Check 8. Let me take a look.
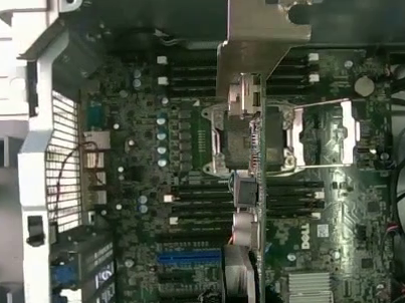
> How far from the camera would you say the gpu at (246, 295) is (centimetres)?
About 13.0 cm
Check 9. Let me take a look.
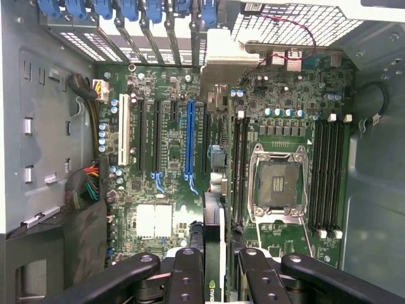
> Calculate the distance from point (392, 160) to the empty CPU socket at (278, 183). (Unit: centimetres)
About 12.3 cm
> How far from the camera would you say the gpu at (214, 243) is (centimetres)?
About 12.7 cm
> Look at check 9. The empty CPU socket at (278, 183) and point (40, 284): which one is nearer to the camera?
Point (40, 284)
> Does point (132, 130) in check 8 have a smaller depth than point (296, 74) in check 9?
Nope
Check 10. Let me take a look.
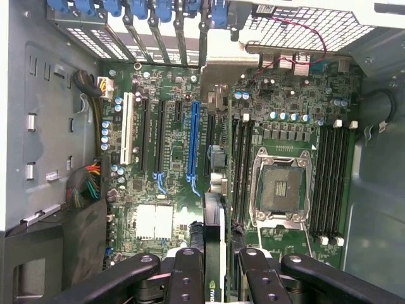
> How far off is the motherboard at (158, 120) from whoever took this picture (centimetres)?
About 31.0 cm
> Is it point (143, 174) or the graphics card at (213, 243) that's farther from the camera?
Point (143, 174)
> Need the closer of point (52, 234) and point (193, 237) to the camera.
Point (193, 237)
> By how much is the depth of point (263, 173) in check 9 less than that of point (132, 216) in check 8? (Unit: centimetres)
7.9 cm
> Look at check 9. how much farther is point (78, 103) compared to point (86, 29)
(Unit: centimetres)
About 6.5 cm
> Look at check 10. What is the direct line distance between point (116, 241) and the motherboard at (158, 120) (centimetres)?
About 16.5 cm
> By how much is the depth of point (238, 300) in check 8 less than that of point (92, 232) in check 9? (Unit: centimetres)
12.9 cm
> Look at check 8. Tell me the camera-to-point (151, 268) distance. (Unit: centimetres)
About 39.1 cm
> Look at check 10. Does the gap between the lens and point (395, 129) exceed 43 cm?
Nope
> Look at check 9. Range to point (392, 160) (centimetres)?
About 25.3 cm
